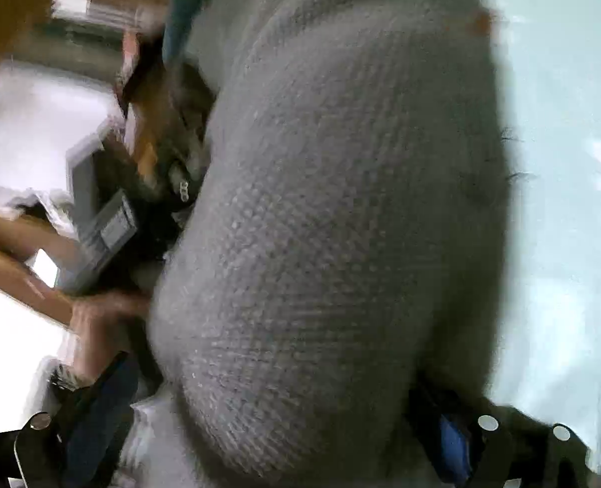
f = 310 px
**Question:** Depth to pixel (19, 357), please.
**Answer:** About 1.30 m

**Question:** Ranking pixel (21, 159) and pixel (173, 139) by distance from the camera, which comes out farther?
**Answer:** Pixel (21, 159)

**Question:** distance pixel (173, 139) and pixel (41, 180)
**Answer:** About 1.97 m

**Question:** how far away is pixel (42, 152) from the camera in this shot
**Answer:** About 1.62 m

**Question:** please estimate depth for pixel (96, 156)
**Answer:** About 0.19 m

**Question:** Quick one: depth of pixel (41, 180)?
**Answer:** About 1.62 m

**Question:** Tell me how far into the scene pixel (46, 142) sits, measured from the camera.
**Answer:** About 1.64 m

